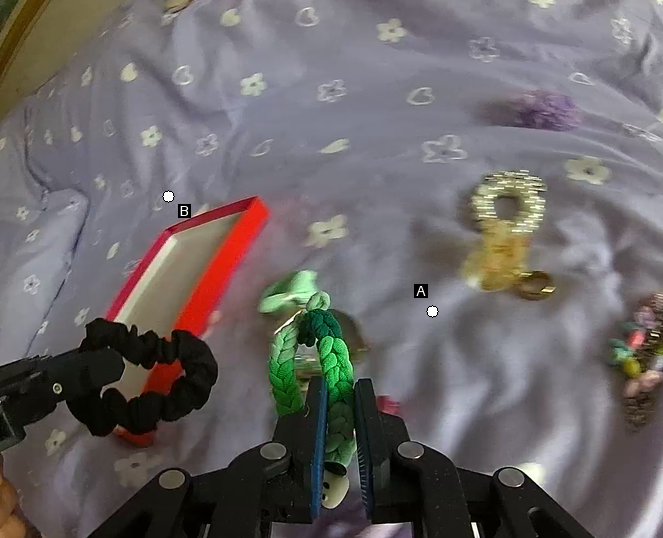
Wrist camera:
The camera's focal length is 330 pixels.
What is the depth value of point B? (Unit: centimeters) About 55.5 centimeters
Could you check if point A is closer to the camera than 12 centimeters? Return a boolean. False
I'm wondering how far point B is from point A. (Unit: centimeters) About 53.5 centimeters
